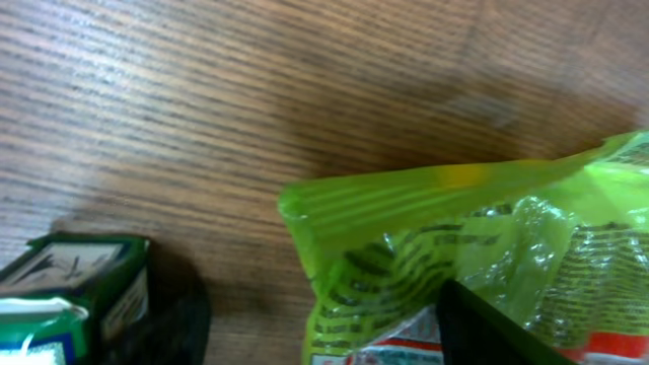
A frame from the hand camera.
depth reading for the spot at pixel x=148, y=209 - 0.089 meters
the spot at pixel x=467, y=308 camera depth - 0.076 meters
the spot at pixel x=449, y=100 depth (from camera) - 0.098 meters
depth reading for the spot at pixel x=96, y=335 - 0.059 meters
line length the spot at pixel x=449, y=100 to the spot at pixel x=326, y=335 - 0.075 meters
depth to the spot at pixel x=133, y=204 - 0.088 meters
measured distance the spot at pixel x=148, y=209 to the spot at pixel x=96, y=335 - 0.037 meters
